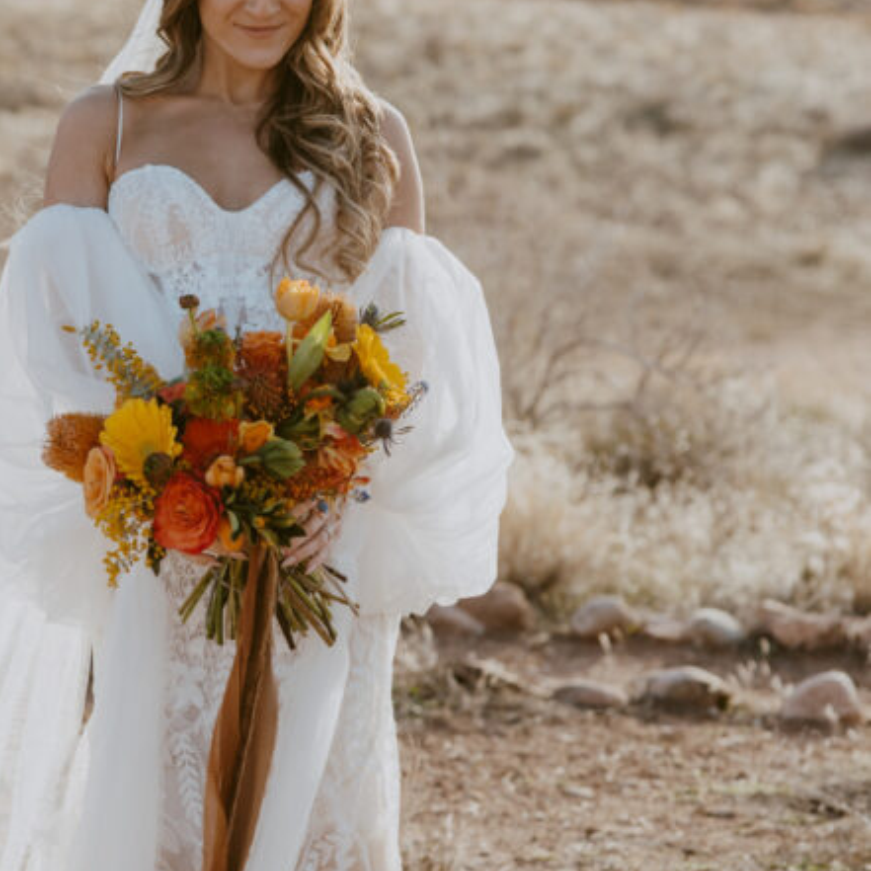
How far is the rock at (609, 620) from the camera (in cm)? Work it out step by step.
Opposite edges: (568, 627), (641, 621)
True size ≈ 25.7 cm
Size in pixels = √((641 − 568)² + (627 − 621)²) = 73 px
Focal length ≈ 2060 px
Distance from the camera = focal length × true size ÷ size in pixels = 2060 × 25.7 ÷ 73 = 725.2 cm
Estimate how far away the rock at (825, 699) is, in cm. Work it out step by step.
Opposite edges: (780, 706), (861, 706)
True size ≈ 25.3 cm
Size in pixels = 861 − 780 = 81 px
Distance from the camera = focal length × true size ÷ size in pixels = 2060 × 25.3 ÷ 81 = 643.4 cm
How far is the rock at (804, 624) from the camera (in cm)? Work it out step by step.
Opposite edges: (750, 619), (846, 640)
True size ≈ 33.8 cm
Size in pixels = √((846 − 750)² + (640 − 619)²) = 98 px
Distance from the camera = focal length × true size ÷ size in pixels = 2060 × 33.8 ÷ 98 = 710.5 cm
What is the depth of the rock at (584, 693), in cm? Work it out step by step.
Opposite edges: (551, 691), (626, 703)
True size ≈ 24.5 cm
Size in pixels = √((626 − 551)² + (703 − 691)²) = 76 px
Distance from the camera = focal length × true size ÷ size in pixels = 2060 × 24.5 ÷ 76 = 664.1 cm
